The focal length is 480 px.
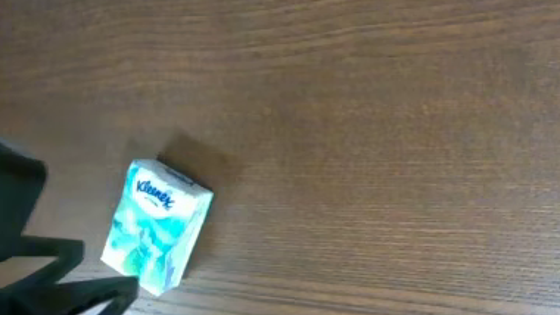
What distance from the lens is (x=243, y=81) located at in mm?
302

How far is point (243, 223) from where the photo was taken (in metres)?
0.311

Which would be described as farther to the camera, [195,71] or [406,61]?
[195,71]

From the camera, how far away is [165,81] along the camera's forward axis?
0.321 m

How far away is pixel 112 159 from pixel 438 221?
0.736 ft

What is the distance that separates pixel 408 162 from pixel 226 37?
0.136m

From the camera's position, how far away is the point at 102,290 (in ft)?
0.762

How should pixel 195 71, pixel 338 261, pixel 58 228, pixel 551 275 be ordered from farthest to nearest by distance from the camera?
pixel 58 228, pixel 195 71, pixel 338 261, pixel 551 275

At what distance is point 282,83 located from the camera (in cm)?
29.3

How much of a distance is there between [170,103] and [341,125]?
117 mm

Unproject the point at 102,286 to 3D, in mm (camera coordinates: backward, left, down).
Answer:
(-236, 88, 64)

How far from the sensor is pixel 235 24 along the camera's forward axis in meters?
0.300

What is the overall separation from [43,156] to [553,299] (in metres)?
0.354

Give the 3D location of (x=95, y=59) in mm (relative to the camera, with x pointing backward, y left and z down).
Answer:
(-339, 129, -68)

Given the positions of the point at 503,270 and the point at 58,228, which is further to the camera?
the point at 58,228

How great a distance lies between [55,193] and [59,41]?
0.112m

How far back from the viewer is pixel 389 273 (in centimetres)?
28.1

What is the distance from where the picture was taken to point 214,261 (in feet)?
1.055

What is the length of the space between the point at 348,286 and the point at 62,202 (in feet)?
0.731

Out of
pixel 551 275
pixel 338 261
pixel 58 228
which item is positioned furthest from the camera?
pixel 58 228

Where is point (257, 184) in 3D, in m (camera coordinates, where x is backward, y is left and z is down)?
(-0.305, 0.014, 0.018)

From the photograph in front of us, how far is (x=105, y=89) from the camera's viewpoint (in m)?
0.338

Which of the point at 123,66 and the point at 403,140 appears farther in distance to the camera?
the point at 123,66
